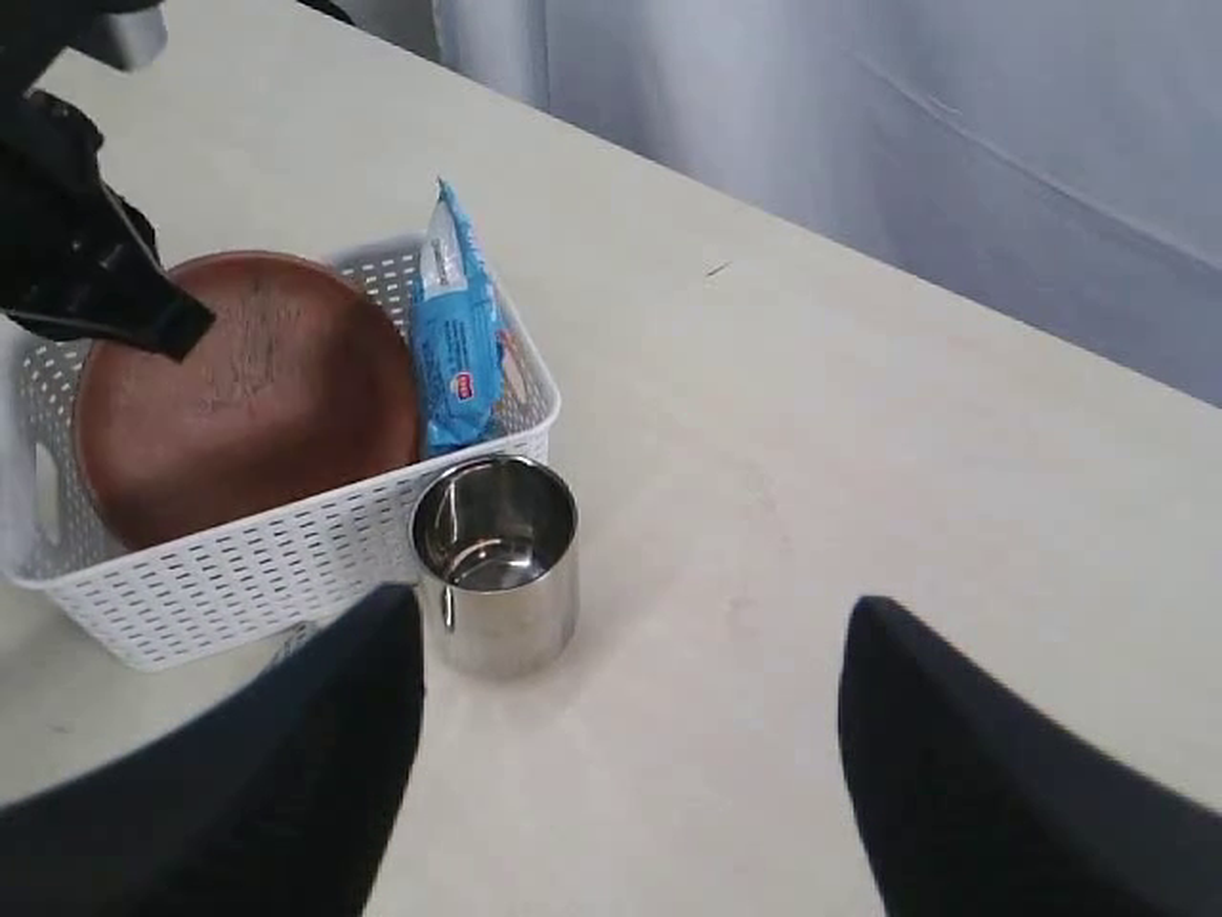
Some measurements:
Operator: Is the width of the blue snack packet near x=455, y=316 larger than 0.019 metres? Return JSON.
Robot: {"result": true}
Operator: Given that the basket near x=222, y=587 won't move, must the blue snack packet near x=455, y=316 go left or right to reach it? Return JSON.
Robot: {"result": "left"}
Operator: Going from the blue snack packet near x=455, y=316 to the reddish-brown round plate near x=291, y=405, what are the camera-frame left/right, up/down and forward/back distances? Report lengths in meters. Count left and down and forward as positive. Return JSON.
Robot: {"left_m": 0.083, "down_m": 0.040, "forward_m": 0.030}
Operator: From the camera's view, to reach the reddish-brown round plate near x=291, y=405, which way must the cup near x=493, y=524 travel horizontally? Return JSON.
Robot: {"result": "left"}
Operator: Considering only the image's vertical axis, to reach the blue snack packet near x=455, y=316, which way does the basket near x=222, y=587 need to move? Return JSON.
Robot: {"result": "up"}
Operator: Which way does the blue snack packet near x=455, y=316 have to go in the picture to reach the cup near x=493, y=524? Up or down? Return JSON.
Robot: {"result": "down"}
